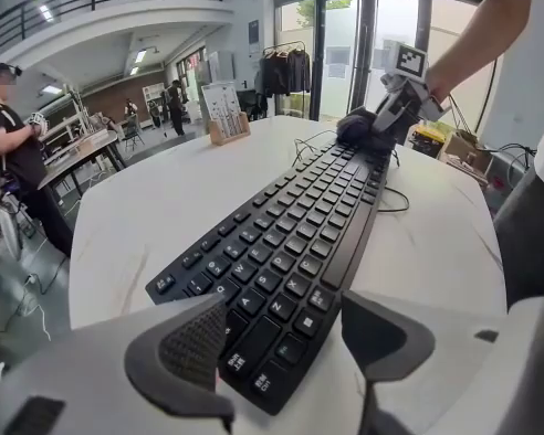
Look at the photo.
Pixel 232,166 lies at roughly 28.9 centimeters from the camera.
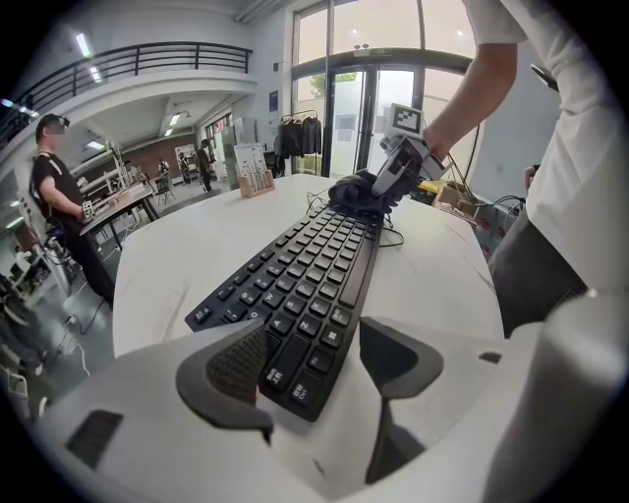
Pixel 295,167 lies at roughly 324.1 centimeters from the camera.
